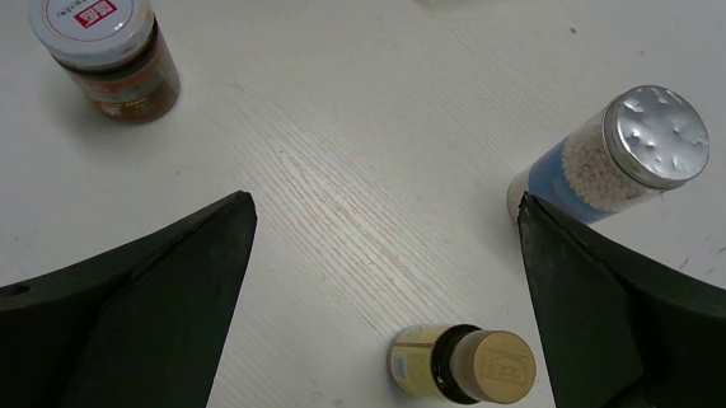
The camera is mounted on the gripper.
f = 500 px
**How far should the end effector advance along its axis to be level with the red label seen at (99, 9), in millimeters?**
157 millimeters

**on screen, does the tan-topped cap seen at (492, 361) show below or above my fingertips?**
below

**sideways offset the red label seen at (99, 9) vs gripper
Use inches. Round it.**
7 inches left

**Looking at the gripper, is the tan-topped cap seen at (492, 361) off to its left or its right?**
right

